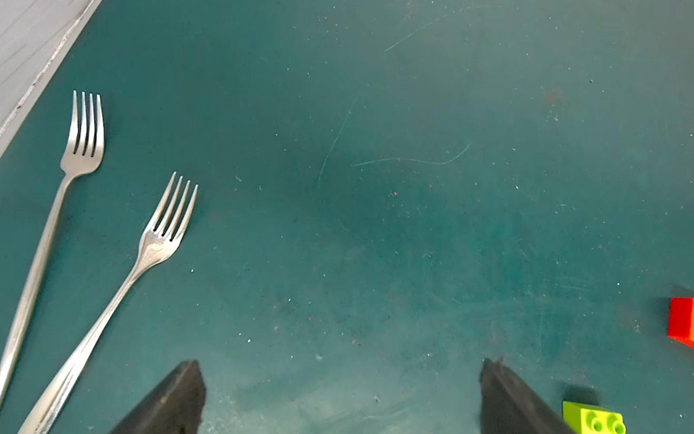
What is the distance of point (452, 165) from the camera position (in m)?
0.30

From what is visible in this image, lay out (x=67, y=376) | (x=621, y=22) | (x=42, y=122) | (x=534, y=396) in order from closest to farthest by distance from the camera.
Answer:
(x=534, y=396)
(x=67, y=376)
(x=42, y=122)
(x=621, y=22)

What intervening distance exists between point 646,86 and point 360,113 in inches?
11.42

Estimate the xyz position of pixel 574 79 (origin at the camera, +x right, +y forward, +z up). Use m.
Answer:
(0.219, 0.334, 0.125)

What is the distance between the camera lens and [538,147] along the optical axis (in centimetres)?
31.6

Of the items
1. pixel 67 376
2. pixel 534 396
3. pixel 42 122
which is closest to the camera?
pixel 534 396

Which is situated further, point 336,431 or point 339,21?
point 339,21

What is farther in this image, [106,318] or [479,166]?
[479,166]

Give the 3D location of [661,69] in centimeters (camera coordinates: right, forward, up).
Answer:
(31.9, 35.0, 14.1)

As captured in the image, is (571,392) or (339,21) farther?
(339,21)

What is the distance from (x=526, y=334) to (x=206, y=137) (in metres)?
0.29

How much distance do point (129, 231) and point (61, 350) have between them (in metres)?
0.08

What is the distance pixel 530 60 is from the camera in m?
0.33

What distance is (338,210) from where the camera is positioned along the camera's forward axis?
284 millimetres

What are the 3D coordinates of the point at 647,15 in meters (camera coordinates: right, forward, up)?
(0.319, 0.362, 0.201)

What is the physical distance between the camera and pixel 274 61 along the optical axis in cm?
30.3

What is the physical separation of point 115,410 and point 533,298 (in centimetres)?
30.8

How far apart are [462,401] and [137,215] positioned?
0.27 metres

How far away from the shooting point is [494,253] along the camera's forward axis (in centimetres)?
29.2

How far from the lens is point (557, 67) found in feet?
1.10

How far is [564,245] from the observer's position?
300 mm

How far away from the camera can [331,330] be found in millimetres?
266

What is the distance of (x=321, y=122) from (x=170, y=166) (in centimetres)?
12.5
